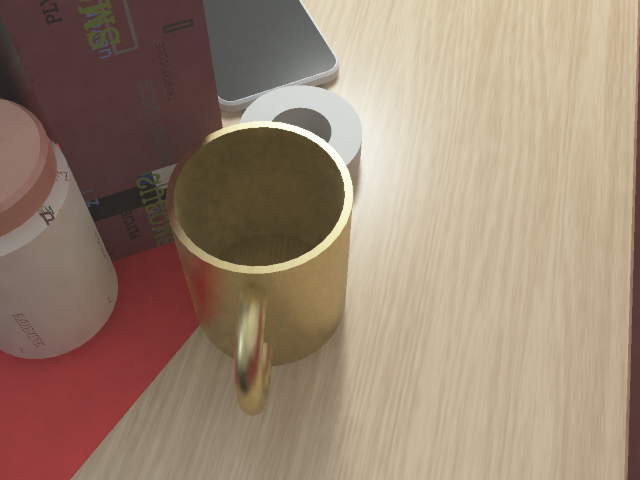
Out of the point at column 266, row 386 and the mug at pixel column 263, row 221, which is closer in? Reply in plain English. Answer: Checking the point at column 266, row 386 against the mug at pixel column 263, row 221, the one with less depth is the point at column 266, row 386.
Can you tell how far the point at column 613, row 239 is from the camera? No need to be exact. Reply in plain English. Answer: The camera is separated from the point at column 613, row 239 by 37 centimetres.
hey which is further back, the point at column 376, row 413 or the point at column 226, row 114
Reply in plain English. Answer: Of the point at column 376, row 413 and the point at column 226, row 114, the more distant from the viewpoint is the point at column 226, row 114.
